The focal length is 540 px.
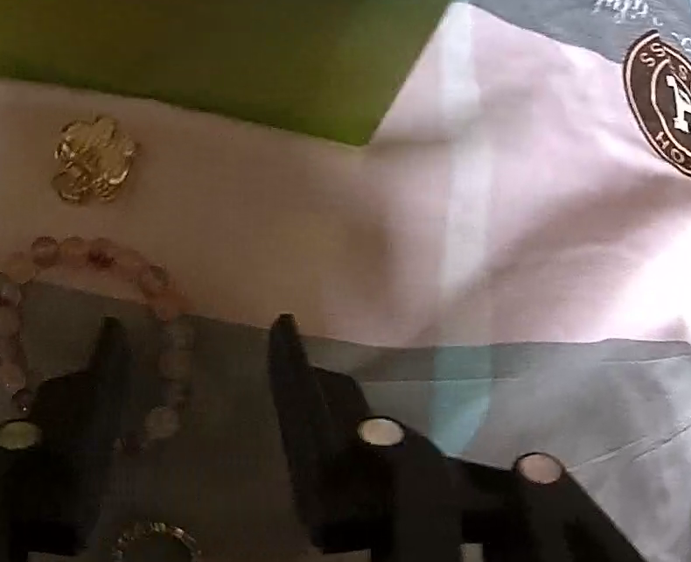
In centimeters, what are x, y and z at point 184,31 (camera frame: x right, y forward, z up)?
(-3.6, 11.2, 5.8)

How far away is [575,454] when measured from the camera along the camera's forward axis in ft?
0.505

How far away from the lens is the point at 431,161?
16.4 cm

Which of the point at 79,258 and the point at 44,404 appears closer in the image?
the point at 44,404

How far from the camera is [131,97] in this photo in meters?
0.139

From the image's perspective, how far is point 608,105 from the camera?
0.201 metres

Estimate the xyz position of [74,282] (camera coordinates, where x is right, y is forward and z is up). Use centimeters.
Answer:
(-6.8, 12.5, -0.2)

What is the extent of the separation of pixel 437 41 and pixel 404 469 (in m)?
0.155

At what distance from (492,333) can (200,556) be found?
3.84 inches

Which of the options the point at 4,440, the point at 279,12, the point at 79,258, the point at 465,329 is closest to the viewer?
the point at 4,440

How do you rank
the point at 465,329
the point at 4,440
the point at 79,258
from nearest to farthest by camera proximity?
the point at 4,440 < the point at 79,258 < the point at 465,329

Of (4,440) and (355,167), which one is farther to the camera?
(355,167)

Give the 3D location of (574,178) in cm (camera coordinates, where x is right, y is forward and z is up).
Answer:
(8.5, 18.2, 3.3)

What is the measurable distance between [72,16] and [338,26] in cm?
6.5

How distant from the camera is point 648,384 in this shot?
0.555ft

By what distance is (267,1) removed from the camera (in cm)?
10.3

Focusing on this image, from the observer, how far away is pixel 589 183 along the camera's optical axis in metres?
0.184

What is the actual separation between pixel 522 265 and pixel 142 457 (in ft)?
0.396

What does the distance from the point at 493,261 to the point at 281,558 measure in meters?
0.102

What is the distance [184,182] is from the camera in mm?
139

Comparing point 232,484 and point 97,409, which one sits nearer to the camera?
point 97,409

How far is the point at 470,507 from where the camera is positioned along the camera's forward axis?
7.7 cm

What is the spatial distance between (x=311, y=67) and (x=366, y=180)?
41 millimetres
